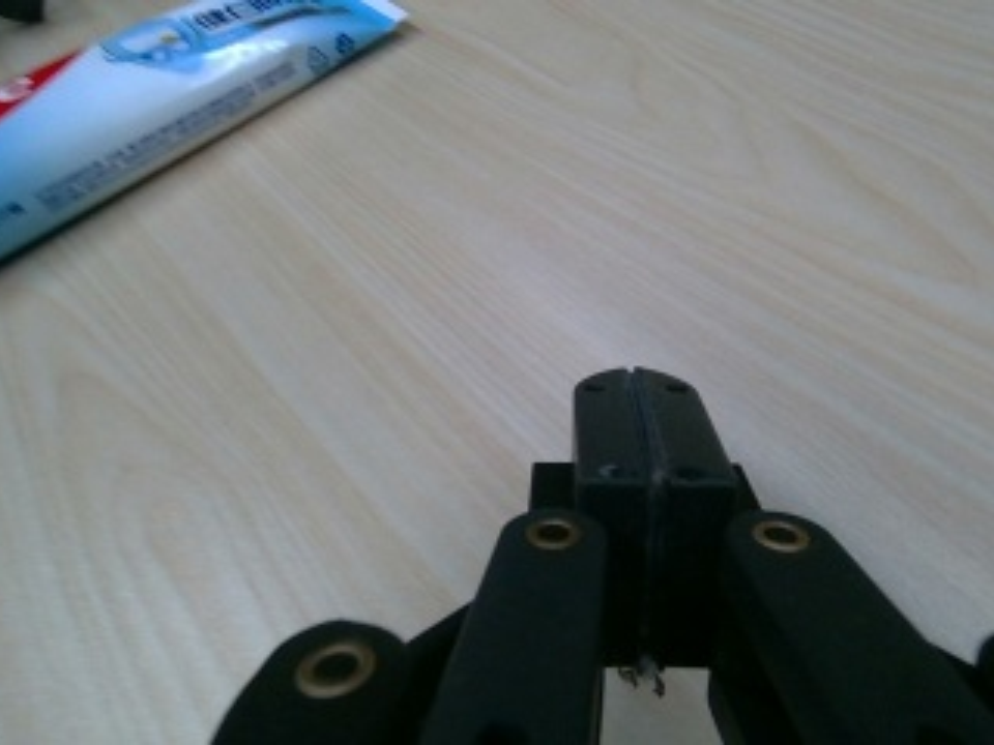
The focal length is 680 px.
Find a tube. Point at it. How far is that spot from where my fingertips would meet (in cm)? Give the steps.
Where the fingertips would meet: pixel (614, 411), depth ≈ 11.2 cm
Tube: pixel (122, 100), depth ≈ 19.3 cm
Forward = object depth - fingertip depth = 19.3 - 11.2 = 8.1 cm
Right of the fingertips ≈ -13.5 cm
Down from the fingertips ≈ -8.5 cm
Straight-line distance = √(forward² + right² + down²) = √(8.1² + (-13.5)² + (-8.5)²) = 17.9 cm
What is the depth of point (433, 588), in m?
0.131
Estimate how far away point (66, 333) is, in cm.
17.8
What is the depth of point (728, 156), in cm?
18.5
